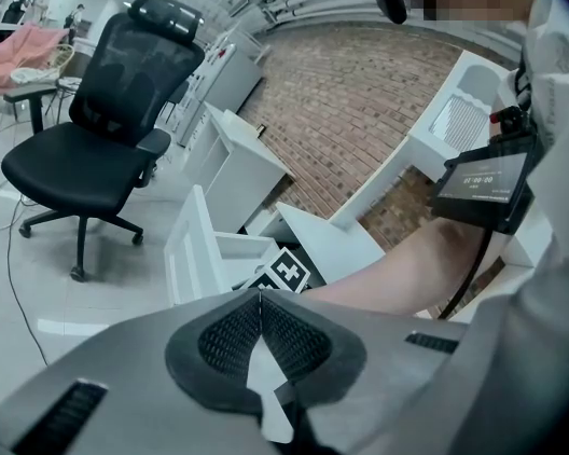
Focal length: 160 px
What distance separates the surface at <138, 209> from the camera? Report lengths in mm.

It's about 844 mm away.

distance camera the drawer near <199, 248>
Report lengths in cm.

I'd say 21.1 cm.

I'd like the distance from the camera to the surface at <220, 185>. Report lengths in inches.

Approximately 37.3 in.

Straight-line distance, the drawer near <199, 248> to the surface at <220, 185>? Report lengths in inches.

I'd say 33.1 in.

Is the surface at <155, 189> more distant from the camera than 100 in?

nope

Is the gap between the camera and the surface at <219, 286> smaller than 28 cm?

yep

